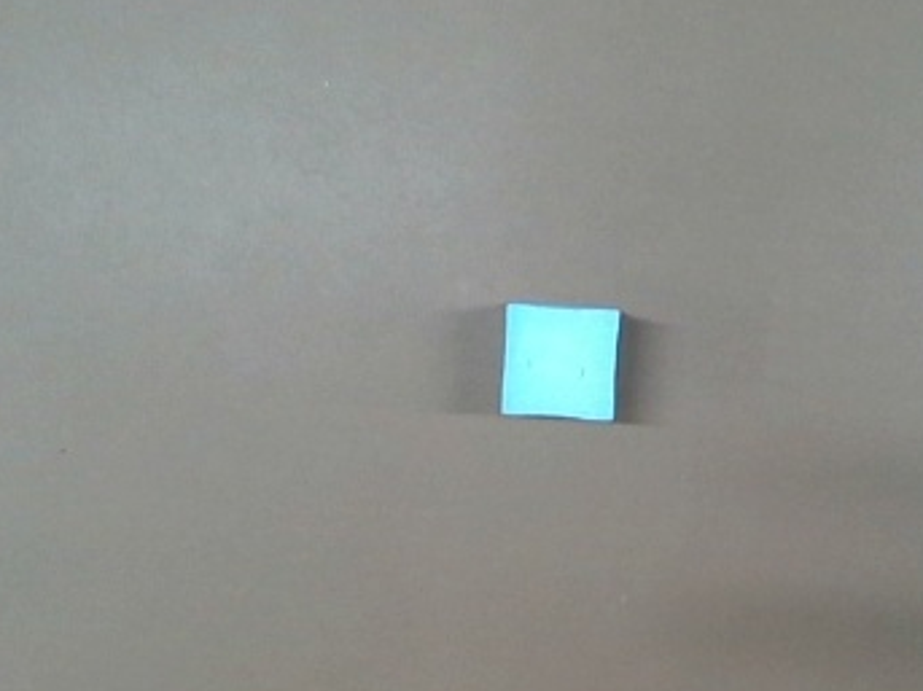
* **the blue block real width:** 5.9 centimetres.
